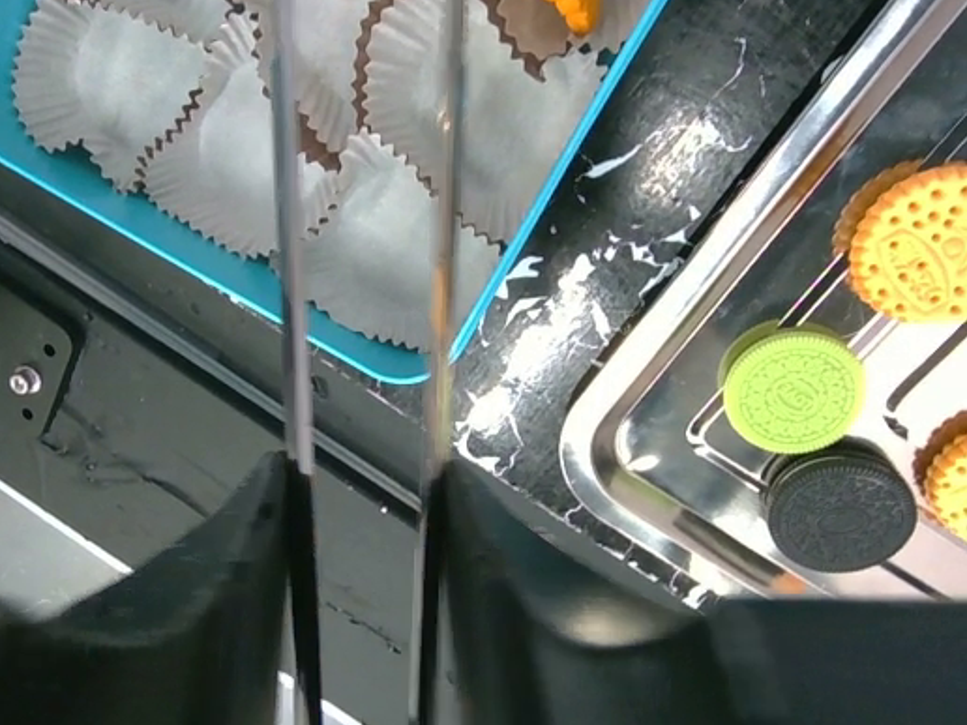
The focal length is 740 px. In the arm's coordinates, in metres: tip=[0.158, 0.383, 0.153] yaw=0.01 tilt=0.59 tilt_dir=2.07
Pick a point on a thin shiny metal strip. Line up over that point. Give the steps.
Thin shiny metal strip: at (289, 220)
Going straight down, the gripper lands at: (488, 303)
Error right in the picture ≈ -0.064 m
Error up in the picture ≈ 0.034 m
Picture right, in the arm's axes = (cos(yaw), sin(yaw)) = (cos(0.01), sin(0.01)) = (1.000, 0.010)
Picture up, in the arm's axes = (-sin(yaw), cos(yaw)) = (-0.010, 1.000)
Move = error right · picture right + error up · picture up = -0.064 · (1.000, 0.010) + 0.034 · (-0.010, 1.000) = (-0.064, 0.033) m
Goal = tip + move = (0.158, 0.383) + (-0.064, 0.033) = (0.094, 0.416) m
Distance to move = √((-0.064)² + 0.033²) = 0.072 m
Already lined up (within 0.02 m)? 0.072 ≥ 0.02, so no
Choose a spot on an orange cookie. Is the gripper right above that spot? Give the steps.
Orange cookie: at (909, 248)
Going straight down, the gripper lands at: (488, 303)
Error right in the picture ≈ 0.128 m
Error up in the picture ≈ 0.029 m
Picture right, in the arm's axes = (cos(yaw), sin(yaw)) = (cos(0.01), sin(0.01)) = (1.000, 0.010)
Picture up, in the arm's axes = (-sin(yaw), cos(yaw)) = (-0.010, 1.000)
Move = error right · picture right + error up · picture up = 0.128 · (1.000, 0.010) + 0.029 · (-0.010, 1.000) = (0.128, 0.030) m
Goal = tip + move = (0.158, 0.383) + (0.128, 0.030) = (0.286, 0.413) m
Distance to move = √(0.128² + 0.030²) = 0.131 m
Lined up (within 0.02 m)? 0.131 ≥ 0.02, so no
